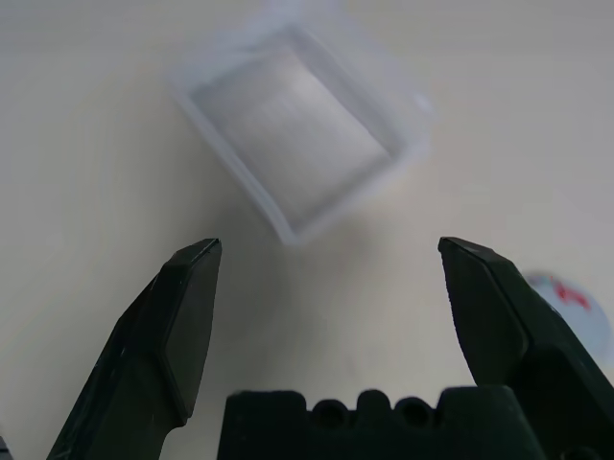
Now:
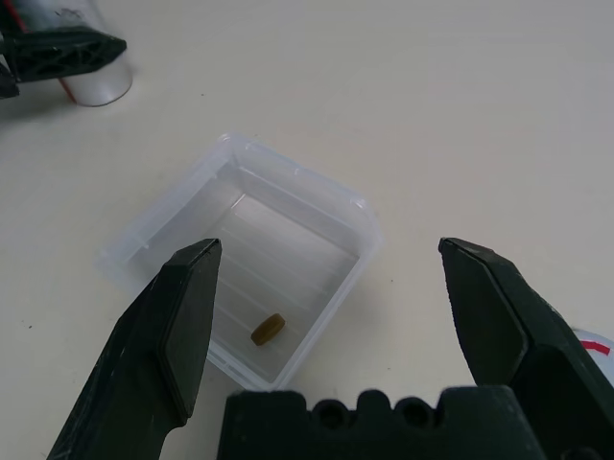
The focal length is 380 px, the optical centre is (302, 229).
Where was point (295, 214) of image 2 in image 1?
[345, 104]
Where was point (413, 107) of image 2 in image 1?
[495, 34]
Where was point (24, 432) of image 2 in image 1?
[54, 222]
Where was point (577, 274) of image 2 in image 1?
[588, 240]
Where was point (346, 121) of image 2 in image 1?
[423, 28]
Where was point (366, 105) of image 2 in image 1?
[448, 18]
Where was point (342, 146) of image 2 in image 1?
[411, 52]
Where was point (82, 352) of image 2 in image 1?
[114, 170]
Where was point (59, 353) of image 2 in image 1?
[93, 165]
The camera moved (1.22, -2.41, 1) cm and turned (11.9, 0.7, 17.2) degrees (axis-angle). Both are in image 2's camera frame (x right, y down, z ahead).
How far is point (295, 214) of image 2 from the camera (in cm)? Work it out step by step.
Same point in image 1: (345, 104)
Lens distortion: small
Corrected for the turn = (345, 104) rotated by (-11.9, -0.7, -17.2) degrees = (313, 180)
Parallax in y = 180 − 214 = -34 px
Pixels from centre = 180 − 229 = -49 px
Depth = (focal length × move down − pixels from centre × move ahead) / parallax = (380 × (-2.41) − (-49) × 1) / (-34) = (-915.8 − (-49)) / (-34) = -866.8 / (-34) = 25.5 cm
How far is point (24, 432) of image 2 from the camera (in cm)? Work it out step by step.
Same point in image 1: (54, 222)
Lens distortion: small
Corrected for the turn = (54, 222) rotated by (-11.9, -0.7, -17.2) degrees = (59, 380)
Parallax in y = 380 − 432 = -52 px
Pixels from centre = 380 − 229 = 151 px
Depth = (focal length × move down − pixels from centre × move ahead) / parallax = (380 × (-2.41) − 151 × 1) / (-52) = (-915.8 − 151) / (-52) = -1066.8 / (-52) = 20.5 cm
